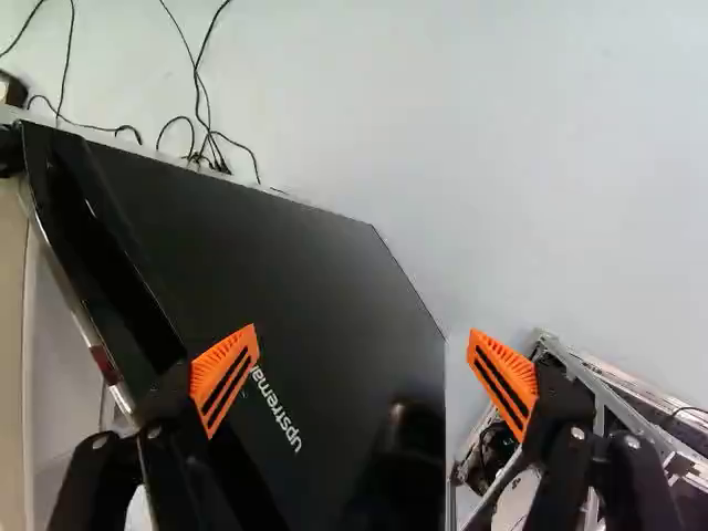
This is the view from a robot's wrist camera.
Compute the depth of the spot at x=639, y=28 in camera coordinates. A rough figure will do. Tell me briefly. The z-distance from the camera to the spot at x=639, y=28 is 63 centimetres.
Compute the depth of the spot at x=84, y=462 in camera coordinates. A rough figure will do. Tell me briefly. The z-distance from the camera to the spot at x=84, y=462 is 9 centimetres.
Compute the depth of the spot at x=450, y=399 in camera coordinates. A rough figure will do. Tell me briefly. The z-distance from the camera to the spot at x=450, y=399 is 88 centimetres.
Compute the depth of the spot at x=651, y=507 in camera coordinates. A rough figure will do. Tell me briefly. The z-distance from the camera to the spot at x=651, y=507 is 8 centimetres.
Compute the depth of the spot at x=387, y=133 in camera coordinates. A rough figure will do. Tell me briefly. The z-distance from the camera to the spot at x=387, y=133 is 85 centimetres.
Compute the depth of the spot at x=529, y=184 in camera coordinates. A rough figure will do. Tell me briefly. The z-distance from the camera to the spot at x=529, y=184 is 75 centimetres.
